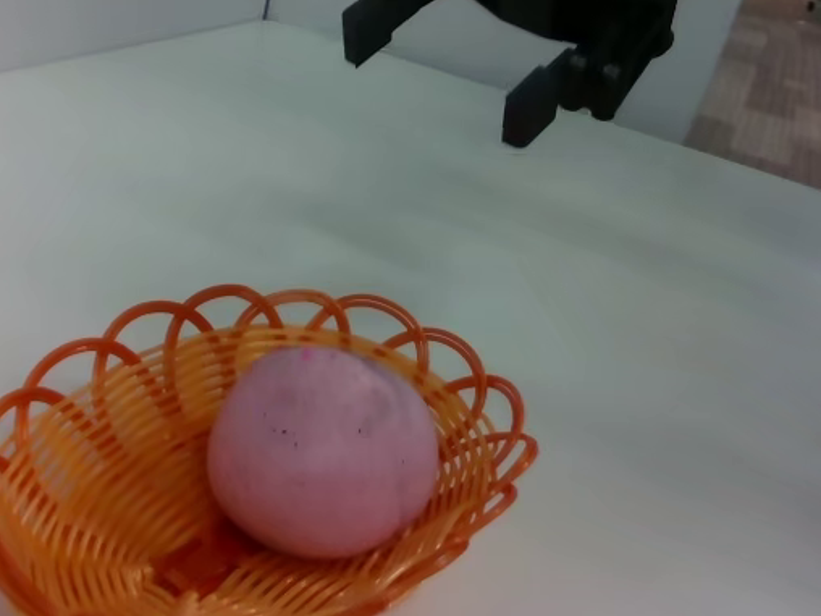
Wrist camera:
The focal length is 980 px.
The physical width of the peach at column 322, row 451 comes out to 6.2 centimetres.
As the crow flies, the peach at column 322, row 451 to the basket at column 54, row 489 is 6.8 centimetres.
